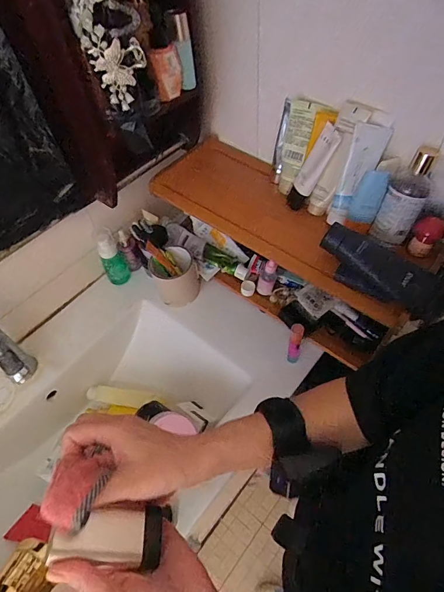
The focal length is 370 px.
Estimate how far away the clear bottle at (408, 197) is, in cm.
53.5
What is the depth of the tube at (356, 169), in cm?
56.2
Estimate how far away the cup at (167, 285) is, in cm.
73.7
